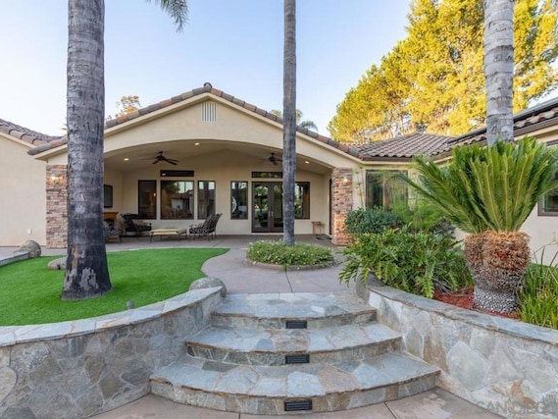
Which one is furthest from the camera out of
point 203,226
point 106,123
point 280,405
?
point 203,226

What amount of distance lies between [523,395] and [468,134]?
30.8 feet

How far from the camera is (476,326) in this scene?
2.74 metres

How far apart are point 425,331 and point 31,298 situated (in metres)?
5.09

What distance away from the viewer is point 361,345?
3.25m

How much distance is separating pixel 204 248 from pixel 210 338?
20.0 feet

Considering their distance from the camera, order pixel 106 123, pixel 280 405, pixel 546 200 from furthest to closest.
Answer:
1. pixel 106 123
2. pixel 546 200
3. pixel 280 405

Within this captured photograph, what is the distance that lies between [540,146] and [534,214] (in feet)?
15.4

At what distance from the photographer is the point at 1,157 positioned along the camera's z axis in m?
10.2

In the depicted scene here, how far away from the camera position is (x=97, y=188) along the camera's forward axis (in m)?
4.14

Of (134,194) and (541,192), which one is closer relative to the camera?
(541,192)

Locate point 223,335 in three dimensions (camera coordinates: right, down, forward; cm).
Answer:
(-68, 152, 349)

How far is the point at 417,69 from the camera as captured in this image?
57.1 feet

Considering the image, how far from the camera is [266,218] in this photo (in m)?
14.5

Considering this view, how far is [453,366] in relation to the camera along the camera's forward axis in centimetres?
291

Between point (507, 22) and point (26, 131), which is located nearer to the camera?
point (507, 22)

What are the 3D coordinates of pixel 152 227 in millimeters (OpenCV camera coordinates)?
(-6215, 874, 14269)

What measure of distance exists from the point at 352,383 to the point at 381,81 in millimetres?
21651

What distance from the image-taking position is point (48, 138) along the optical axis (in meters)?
12.6

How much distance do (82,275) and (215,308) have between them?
1887 millimetres

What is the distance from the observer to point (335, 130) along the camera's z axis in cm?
2710

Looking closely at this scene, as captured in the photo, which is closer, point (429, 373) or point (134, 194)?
point (429, 373)

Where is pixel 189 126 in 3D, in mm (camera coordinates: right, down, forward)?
(-3052, -2853, 9901)
